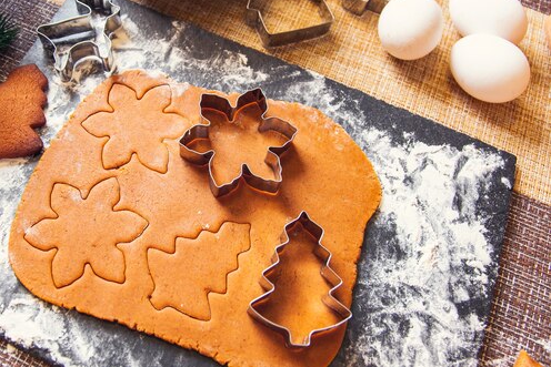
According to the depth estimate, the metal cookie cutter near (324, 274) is 58.8 cm from the camera.
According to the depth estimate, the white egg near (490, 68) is 64.1 cm from the camera.
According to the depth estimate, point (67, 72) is 65.5 cm from the camera.
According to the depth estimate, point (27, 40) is 68.3 cm from the camera.
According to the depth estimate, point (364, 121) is 64.9 cm from the camera.
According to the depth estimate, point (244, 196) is 61.4 cm from the camera.
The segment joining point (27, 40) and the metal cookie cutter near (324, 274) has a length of 27.3 cm.
